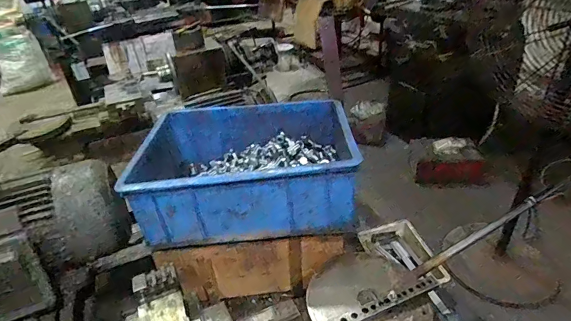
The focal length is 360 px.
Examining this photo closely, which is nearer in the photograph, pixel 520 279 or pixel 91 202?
pixel 91 202

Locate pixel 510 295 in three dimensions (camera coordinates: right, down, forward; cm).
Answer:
(99.4, 59.5, 159.7)

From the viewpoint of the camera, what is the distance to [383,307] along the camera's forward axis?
54.5cm

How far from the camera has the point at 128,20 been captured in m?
2.57

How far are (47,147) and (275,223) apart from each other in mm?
1030

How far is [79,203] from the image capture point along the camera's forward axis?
63.8cm

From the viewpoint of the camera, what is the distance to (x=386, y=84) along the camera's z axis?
259.5 cm

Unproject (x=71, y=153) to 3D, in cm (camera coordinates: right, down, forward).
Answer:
(-76.9, -2.4, 129.9)

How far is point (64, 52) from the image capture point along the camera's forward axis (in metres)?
2.44

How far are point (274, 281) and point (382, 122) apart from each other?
2.04 m

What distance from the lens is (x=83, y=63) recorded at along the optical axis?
2542 millimetres

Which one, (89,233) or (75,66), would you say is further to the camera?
(75,66)

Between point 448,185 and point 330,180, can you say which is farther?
point 448,185

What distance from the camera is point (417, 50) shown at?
224.8cm

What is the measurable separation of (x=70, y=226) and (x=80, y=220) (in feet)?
0.06

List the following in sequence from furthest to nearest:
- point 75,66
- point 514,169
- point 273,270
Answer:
point 75,66 → point 514,169 → point 273,270

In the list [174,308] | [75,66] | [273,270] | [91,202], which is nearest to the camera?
[174,308]

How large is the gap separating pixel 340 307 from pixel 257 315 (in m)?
0.14

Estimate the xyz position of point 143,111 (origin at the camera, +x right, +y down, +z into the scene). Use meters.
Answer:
(-0.474, -0.165, 1.210)

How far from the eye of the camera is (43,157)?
128.5 cm

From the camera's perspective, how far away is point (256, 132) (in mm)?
860

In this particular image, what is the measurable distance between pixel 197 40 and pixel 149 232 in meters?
0.88

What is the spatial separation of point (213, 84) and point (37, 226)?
0.76 m
